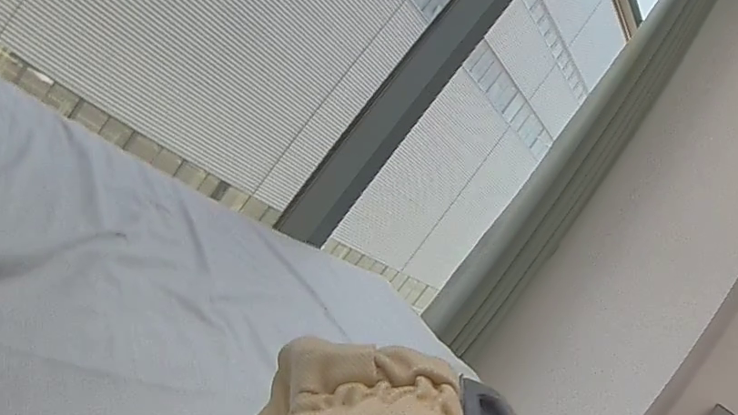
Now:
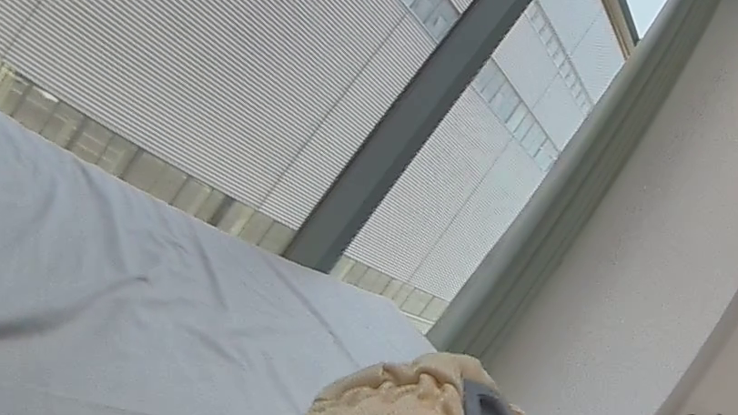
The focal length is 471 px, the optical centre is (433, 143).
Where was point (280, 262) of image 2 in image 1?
[270, 232]
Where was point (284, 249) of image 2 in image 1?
[273, 224]
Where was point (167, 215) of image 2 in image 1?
[152, 176]
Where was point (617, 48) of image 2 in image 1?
[619, 32]
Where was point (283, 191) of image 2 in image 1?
[276, 177]
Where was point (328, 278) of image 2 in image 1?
[318, 251]
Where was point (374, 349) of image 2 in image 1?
[366, 324]
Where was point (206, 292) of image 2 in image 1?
[188, 260]
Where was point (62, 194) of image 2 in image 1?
[41, 152]
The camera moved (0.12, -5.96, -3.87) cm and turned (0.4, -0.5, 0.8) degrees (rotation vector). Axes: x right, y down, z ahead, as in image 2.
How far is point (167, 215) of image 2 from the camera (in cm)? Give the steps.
In image 1: (152, 176)
Lens distortion: too large to triangulate
Depth by eye ≈ 94.6 cm
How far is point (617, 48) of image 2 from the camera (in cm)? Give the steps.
In image 1: (619, 32)
Lens distortion: too large to triangulate
Depth by eye ≈ 218.6 cm
